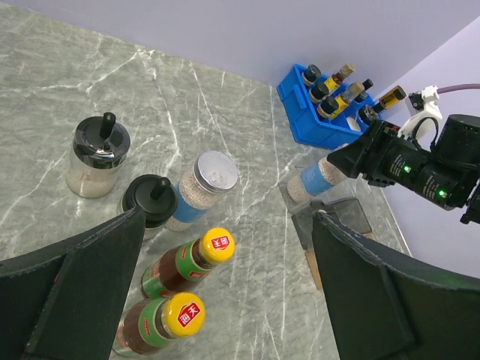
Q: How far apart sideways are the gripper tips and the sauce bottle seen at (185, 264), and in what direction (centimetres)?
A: Left: 4.8 cm
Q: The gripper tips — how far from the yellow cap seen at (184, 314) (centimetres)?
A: 11.8 cm
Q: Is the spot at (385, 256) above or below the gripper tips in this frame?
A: Below
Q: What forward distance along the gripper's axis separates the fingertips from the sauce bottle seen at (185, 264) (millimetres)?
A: 42 mm
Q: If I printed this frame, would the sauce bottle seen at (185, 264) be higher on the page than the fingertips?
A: No
